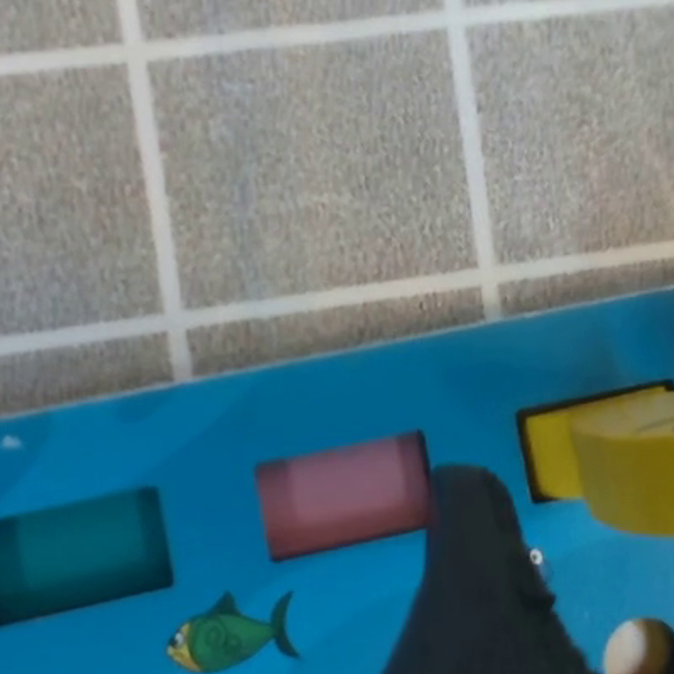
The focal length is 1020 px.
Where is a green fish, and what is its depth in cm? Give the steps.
Pixel: (218, 639)
Opposite edges: (173, 637), (283, 625)
Apparent size = √((283 - 173)² + (637 - 625)²) = 111 px
Real size ≈ 1.5 cm
Distance = focal length · real size / apparent size = 1020 · 1.5 / 111 = 13.8 cm
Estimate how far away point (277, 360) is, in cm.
15.2
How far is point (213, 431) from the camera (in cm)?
14.4
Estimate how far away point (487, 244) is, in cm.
15.8
